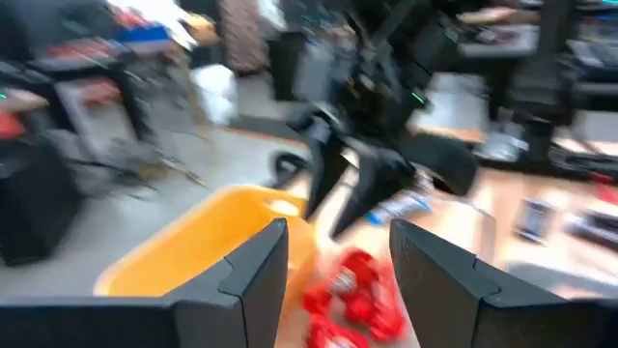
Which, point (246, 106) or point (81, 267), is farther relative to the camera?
point (246, 106)

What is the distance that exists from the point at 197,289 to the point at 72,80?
3.519 metres

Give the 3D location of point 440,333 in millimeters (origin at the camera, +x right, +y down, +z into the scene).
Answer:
(30, 37, 73)

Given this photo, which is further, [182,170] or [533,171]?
[182,170]

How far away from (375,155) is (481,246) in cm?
24.2

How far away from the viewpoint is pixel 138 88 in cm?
320.2

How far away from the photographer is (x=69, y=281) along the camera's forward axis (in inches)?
67.26

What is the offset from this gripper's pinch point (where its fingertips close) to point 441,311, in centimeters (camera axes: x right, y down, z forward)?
(2.0, 1.2, -3.7)

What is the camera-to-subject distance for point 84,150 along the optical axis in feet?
9.717

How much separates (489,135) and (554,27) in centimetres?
22.6

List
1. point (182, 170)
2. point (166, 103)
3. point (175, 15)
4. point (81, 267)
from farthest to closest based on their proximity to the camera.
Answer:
1. point (166, 103)
2. point (175, 15)
3. point (182, 170)
4. point (81, 267)

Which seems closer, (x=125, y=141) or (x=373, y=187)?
(x=373, y=187)

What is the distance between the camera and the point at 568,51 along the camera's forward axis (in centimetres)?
43.3

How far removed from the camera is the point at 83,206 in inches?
93.09

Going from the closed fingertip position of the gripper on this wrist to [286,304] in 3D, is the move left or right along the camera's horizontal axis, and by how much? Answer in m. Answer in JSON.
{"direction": "left", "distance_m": 0.036}

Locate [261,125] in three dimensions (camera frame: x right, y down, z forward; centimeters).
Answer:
(-63.4, -64.7, 393.0)

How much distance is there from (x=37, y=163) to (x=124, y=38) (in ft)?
5.532

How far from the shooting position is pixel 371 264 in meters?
0.325

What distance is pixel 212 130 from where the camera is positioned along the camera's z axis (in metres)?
3.926

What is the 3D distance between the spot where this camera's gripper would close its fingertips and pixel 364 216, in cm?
15.2

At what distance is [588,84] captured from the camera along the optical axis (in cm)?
71.1

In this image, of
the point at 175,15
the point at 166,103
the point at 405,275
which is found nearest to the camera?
the point at 405,275

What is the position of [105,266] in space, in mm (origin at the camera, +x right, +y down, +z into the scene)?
(-1196, 519, 1799)

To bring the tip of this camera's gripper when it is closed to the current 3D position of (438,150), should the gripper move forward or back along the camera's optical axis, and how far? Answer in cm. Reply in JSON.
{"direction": "forward", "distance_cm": 8.6}

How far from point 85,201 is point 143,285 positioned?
2691 millimetres

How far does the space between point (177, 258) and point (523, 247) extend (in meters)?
0.405

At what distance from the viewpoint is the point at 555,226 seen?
40.0 centimetres
